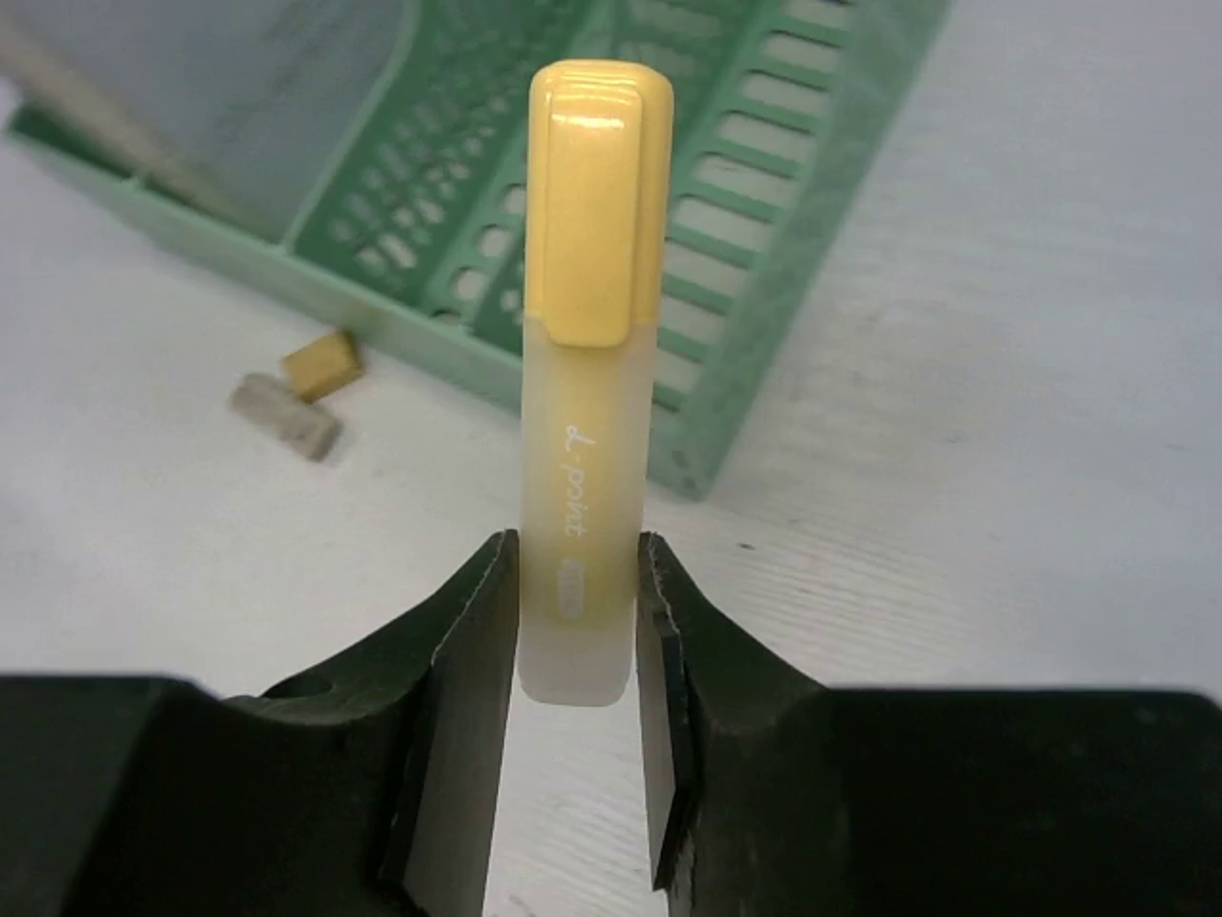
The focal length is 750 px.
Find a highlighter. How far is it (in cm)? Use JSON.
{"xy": [583, 383], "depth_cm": 13.0}
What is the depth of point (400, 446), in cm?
33.9
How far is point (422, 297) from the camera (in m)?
0.35
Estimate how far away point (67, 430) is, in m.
0.38
